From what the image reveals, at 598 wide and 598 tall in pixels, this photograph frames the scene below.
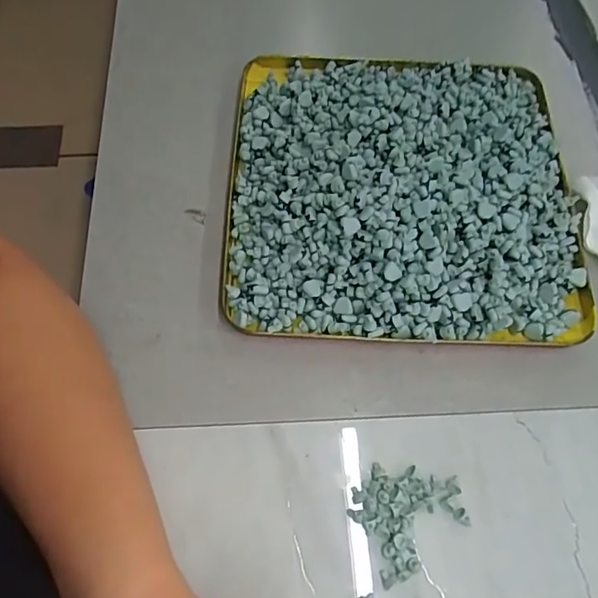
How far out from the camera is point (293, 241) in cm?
35.1

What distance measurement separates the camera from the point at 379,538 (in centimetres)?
29.6

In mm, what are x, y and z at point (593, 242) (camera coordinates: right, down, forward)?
(204, -39, 375)

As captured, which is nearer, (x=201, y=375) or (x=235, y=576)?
(x=235, y=576)

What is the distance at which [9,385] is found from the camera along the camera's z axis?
25.7 centimetres

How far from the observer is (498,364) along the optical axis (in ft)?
1.131

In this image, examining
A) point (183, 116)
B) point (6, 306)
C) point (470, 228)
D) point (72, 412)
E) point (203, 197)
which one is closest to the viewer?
point (72, 412)

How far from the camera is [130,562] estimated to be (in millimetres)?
214

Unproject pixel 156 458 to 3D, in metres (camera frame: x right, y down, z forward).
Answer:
(-0.083, 0.092, 0.310)

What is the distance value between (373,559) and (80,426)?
16.9cm

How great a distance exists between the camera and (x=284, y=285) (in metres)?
0.347

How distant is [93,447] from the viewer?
24.6 cm

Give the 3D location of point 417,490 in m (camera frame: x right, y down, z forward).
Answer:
(0.067, 0.108, 0.307)

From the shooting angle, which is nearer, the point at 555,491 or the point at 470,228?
the point at 555,491

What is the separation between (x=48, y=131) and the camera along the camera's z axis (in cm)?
144.7

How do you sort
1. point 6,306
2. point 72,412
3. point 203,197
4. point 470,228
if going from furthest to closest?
1. point 203,197
2. point 470,228
3. point 6,306
4. point 72,412

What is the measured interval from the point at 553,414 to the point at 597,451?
0.099 ft

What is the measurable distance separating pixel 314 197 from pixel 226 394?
0.456ft

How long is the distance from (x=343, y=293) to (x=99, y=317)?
0.527 ft

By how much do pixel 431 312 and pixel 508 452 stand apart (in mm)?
94

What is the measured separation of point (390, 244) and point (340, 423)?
0.115m

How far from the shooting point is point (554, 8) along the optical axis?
1.610 feet

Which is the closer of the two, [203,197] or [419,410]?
[419,410]
